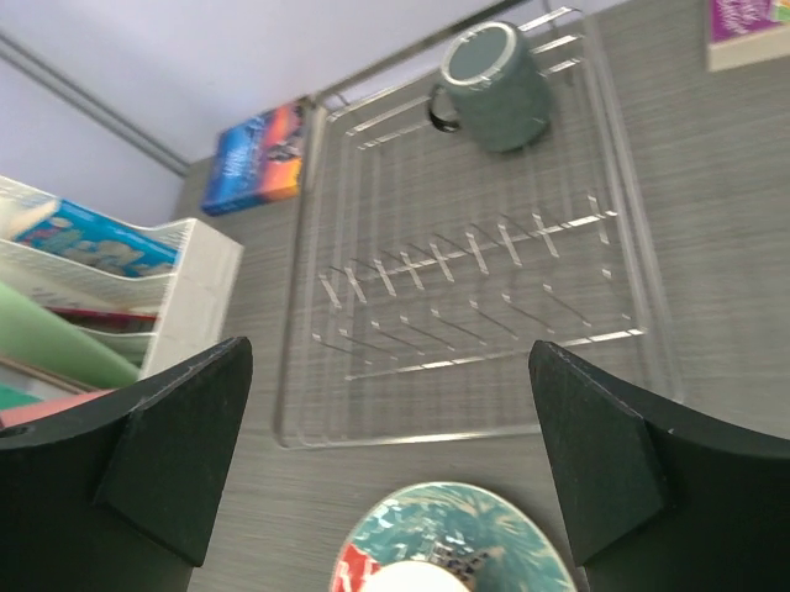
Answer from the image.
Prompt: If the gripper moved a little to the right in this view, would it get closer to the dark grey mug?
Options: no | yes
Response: yes

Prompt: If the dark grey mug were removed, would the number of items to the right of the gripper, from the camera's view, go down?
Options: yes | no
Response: yes

